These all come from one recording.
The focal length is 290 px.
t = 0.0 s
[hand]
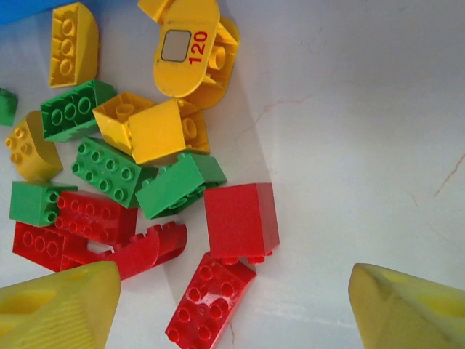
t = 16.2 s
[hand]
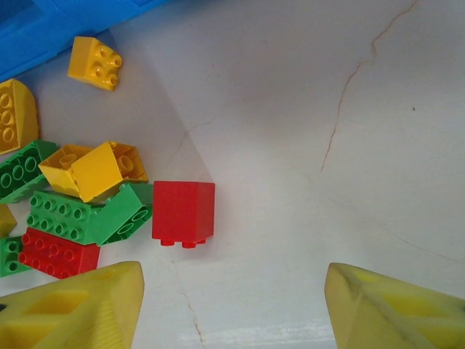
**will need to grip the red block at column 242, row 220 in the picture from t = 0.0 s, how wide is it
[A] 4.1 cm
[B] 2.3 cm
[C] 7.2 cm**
[A] 4.1 cm

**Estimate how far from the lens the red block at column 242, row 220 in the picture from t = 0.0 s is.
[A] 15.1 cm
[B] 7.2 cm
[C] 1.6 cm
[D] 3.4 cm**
[A] 15.1 cm

